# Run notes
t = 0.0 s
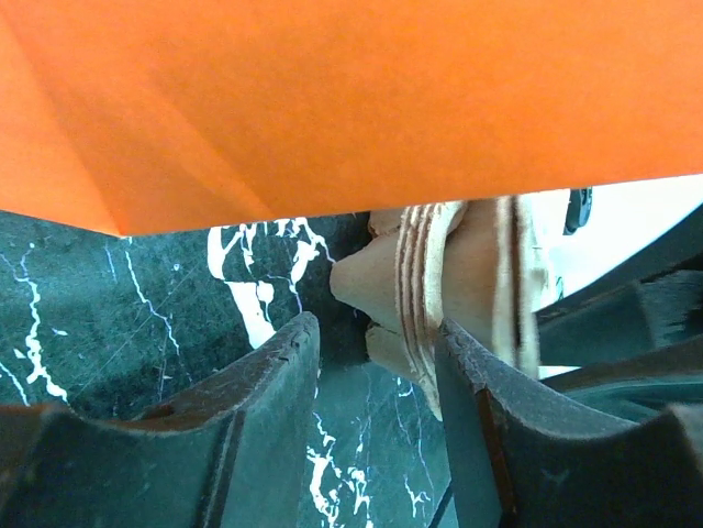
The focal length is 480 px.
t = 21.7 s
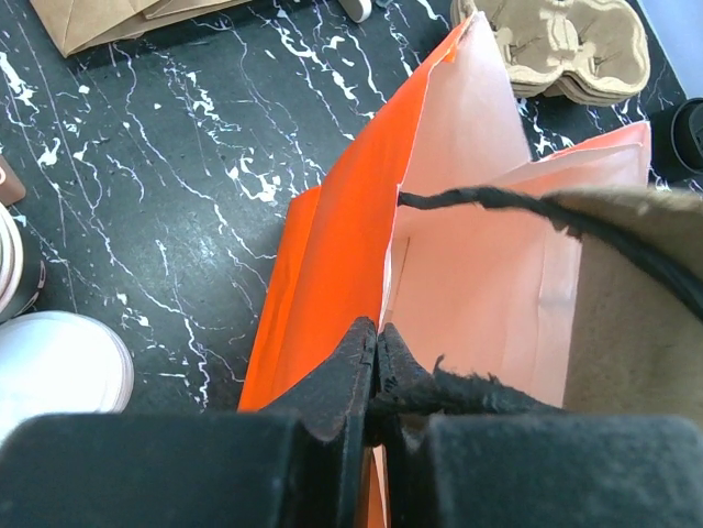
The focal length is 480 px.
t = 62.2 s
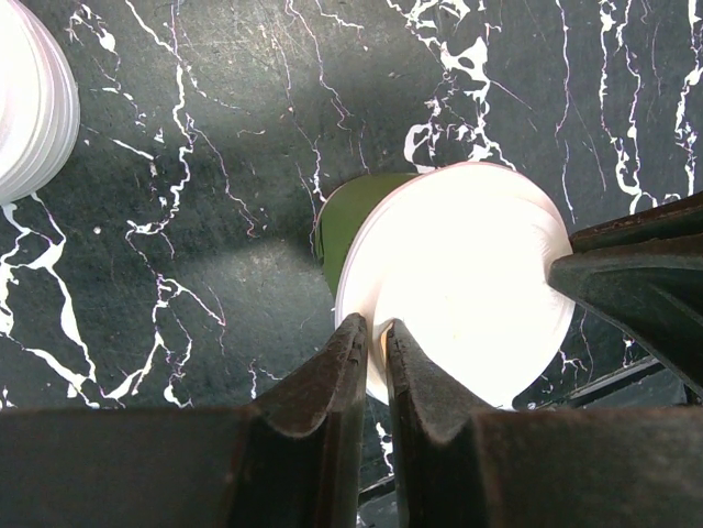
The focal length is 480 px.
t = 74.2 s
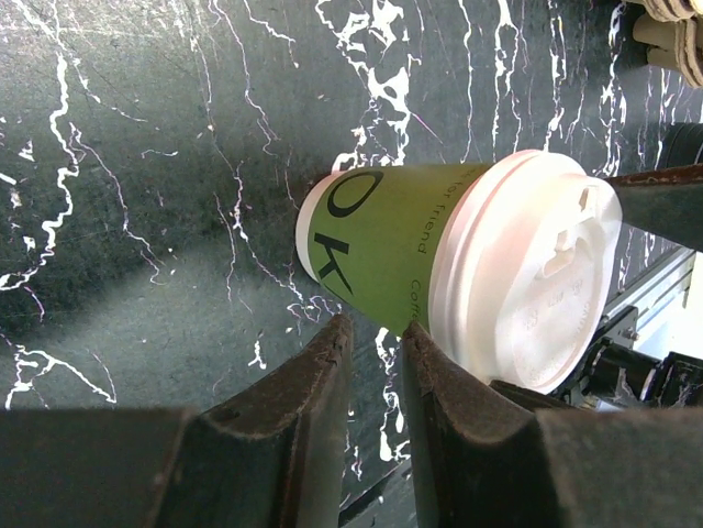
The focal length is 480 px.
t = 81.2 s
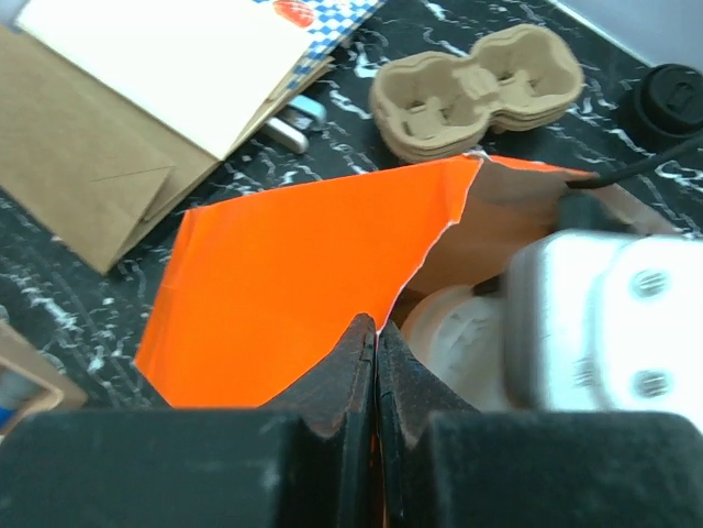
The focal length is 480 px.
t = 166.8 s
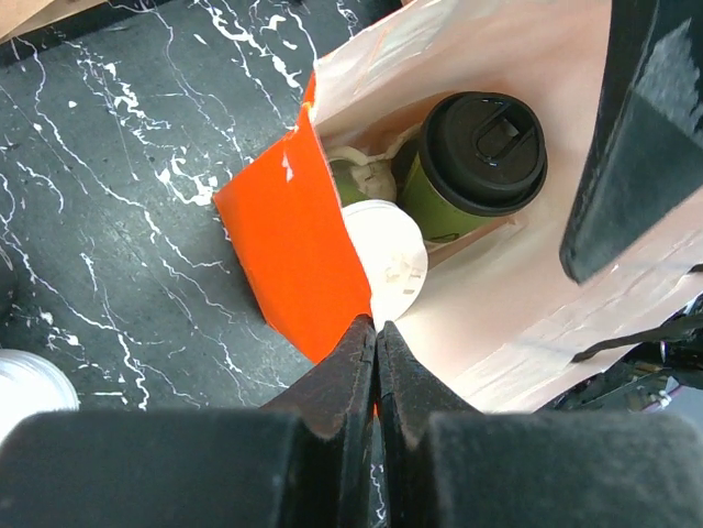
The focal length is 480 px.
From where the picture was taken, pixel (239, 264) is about 37.8 centimeters away.
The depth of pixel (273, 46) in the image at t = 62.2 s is 22.3 centimeters.
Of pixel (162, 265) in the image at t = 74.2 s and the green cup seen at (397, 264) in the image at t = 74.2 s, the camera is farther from pixel (162, 265) in the image at t = 74.2 s.
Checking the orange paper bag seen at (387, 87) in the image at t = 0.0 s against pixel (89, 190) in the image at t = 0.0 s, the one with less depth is the orange paper bag seen at (387, 87) in the image at t = 0.0 s.
